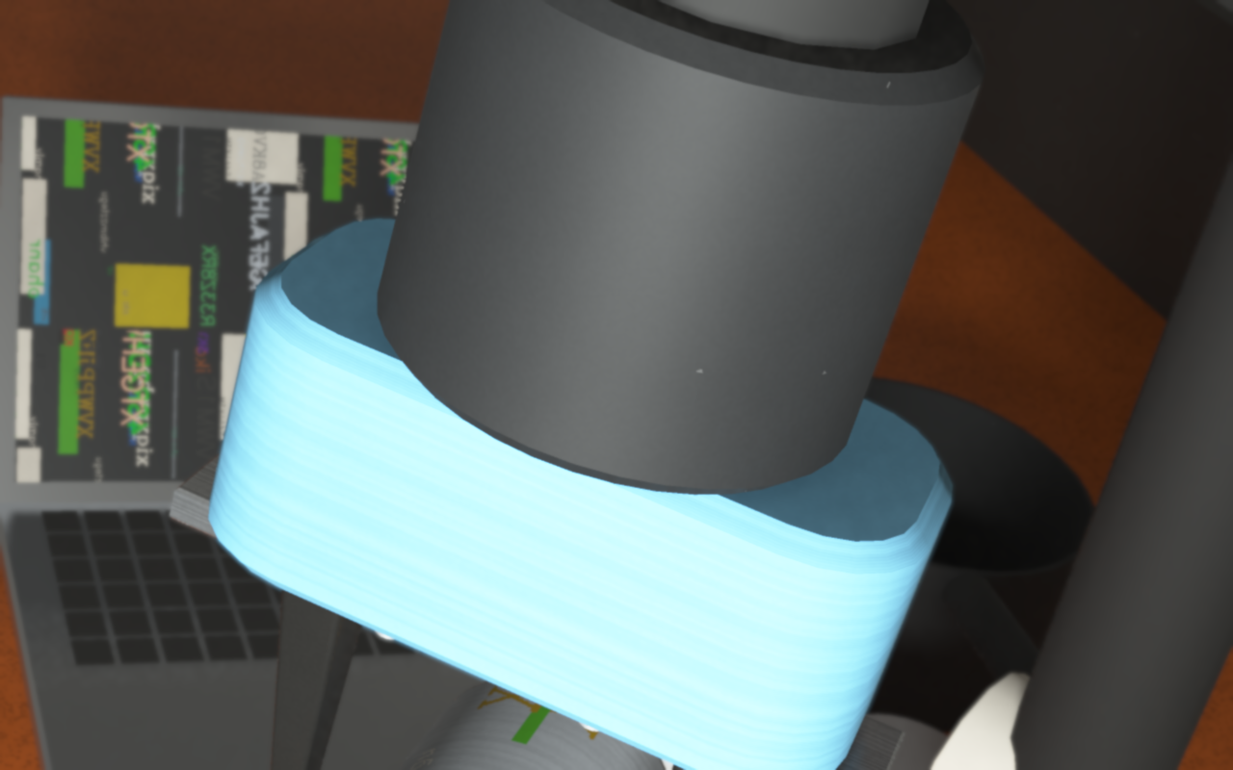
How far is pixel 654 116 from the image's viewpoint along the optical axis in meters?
0.27

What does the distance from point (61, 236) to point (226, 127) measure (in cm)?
9.4

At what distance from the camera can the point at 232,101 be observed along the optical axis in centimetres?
146.9

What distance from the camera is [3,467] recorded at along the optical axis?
1011mm

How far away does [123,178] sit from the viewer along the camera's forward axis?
1.03 meters

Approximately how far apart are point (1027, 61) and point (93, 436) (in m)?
0.86

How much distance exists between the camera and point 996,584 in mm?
1001

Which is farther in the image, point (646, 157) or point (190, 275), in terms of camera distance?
point (190, 275)

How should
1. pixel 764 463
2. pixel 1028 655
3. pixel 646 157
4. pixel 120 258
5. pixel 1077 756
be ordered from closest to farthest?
1. pixel 646 157
2. pixel 764 463
3. pixel 1077 756
4. pixel 1028 655
5. pixel 120 258

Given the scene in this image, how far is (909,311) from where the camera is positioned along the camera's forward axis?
1435 millimetres

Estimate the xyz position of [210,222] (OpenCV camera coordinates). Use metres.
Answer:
(-0.192, -0.077, 1.045)

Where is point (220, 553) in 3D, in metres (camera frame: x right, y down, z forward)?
(-0.182, 0.078, 1.016)

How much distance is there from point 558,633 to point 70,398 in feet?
2.45

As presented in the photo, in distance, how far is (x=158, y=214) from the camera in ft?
3.40

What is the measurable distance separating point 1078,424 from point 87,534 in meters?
0.63

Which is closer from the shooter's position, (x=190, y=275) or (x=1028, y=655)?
(x=1028, y=655)

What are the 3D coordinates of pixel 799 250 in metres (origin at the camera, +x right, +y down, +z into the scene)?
(0.023, -0.017, 0.282)

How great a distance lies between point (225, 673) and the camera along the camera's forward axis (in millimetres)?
945

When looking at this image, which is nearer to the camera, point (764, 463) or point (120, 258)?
point (764, 463)

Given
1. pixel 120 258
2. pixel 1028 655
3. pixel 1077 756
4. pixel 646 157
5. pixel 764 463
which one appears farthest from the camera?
pixel 120 258

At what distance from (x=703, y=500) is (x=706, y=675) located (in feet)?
0.09

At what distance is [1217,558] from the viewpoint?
629 millimetres

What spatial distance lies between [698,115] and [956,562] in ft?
3.02
